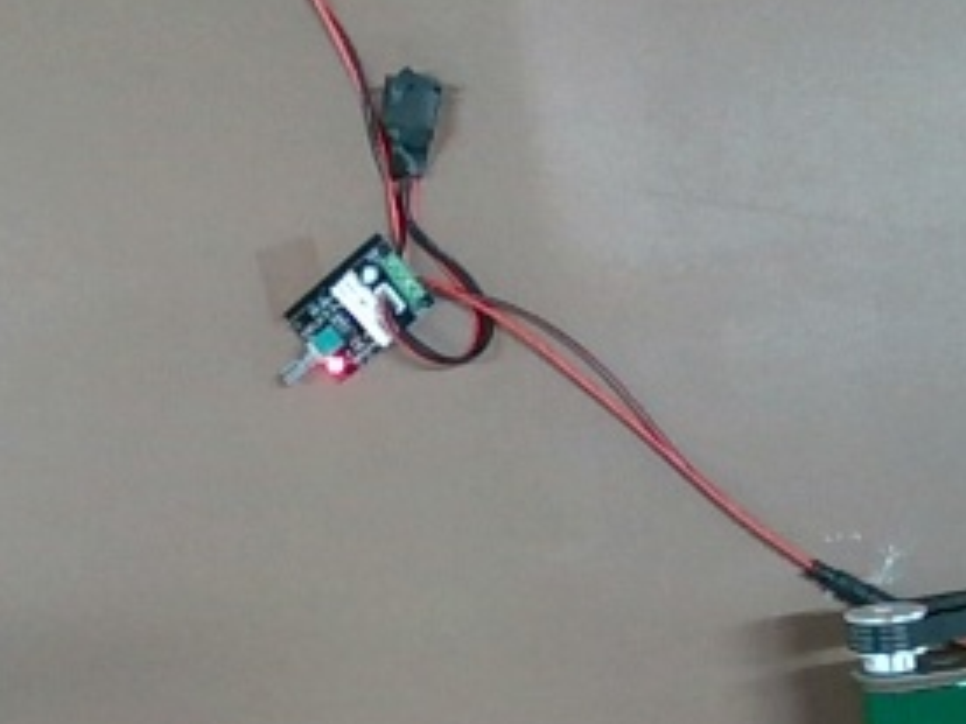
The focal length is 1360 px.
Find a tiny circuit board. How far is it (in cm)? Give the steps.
Pixel: (344, 323)
Edges: (280, 378), (407, 267)
Apparent size = √((407 − 280)² + (378 − 267)²) = 169 px
True size ≈ 6.5 cm
Distance from the camera = focal length × true size / apparent size = 1360 × 6.5 / 169 = 52.3 cm
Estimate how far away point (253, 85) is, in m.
0.52
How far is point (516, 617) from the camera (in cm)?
54.5
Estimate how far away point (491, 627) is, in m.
0.55
